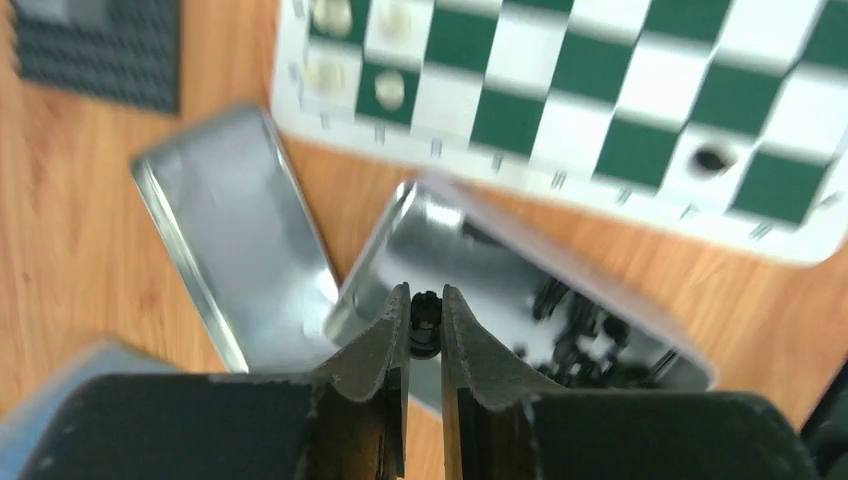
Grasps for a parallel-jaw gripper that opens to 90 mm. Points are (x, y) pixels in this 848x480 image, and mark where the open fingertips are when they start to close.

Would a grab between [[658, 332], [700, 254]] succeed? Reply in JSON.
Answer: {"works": false, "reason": "off_balance"}

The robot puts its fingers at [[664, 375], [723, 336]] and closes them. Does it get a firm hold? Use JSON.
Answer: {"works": false, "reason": "off_balance"}

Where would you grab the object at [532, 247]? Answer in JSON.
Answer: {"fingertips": [[550, 278], [584, 243]]}

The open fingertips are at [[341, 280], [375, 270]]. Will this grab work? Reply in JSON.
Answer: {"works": false, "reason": "finger_hits_object"}

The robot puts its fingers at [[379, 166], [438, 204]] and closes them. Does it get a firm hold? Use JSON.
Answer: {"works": false, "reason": "off_balance"}

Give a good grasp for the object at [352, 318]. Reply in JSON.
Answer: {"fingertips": [[345, 255], [379, 279]]}

